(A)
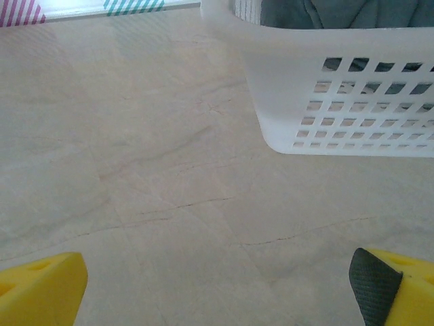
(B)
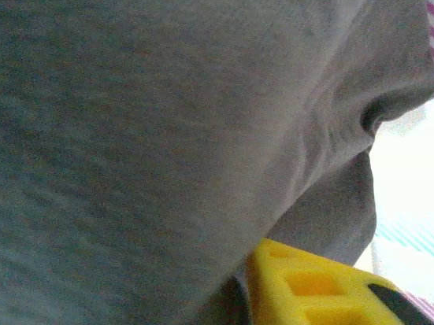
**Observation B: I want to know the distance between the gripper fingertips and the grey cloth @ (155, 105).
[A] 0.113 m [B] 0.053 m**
[B]

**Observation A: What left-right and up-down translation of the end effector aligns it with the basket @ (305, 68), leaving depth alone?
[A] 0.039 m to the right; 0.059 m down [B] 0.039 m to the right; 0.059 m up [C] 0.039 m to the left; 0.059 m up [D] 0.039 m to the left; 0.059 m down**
[B]

